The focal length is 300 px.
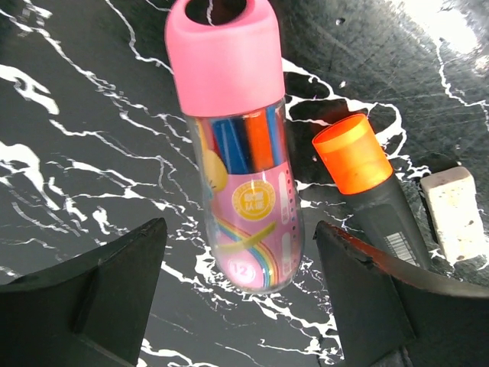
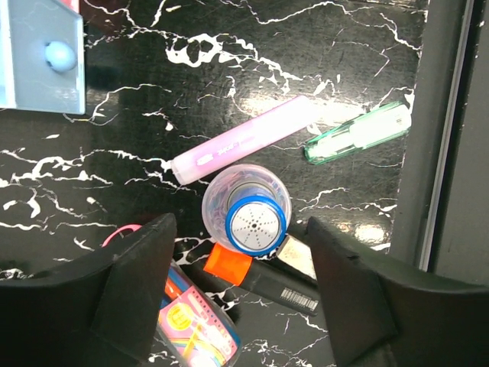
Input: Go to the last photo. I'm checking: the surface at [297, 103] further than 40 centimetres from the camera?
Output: No.
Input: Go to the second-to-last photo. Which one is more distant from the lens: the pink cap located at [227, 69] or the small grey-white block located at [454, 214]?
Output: The small grey-white block.
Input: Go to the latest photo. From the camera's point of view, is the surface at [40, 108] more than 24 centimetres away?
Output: No.
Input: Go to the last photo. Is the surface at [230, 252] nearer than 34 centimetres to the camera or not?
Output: Yes.
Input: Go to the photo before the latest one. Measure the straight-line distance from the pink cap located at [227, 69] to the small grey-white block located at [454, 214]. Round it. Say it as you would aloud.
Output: Thirteen centimetres.
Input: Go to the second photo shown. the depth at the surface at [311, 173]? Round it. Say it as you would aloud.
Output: Twenty-five centimetres.
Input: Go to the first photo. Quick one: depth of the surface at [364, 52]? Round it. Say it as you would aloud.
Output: Thirteen centimetres.
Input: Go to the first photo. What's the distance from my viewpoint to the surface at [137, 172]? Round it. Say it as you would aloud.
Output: Eighteen centimetres.
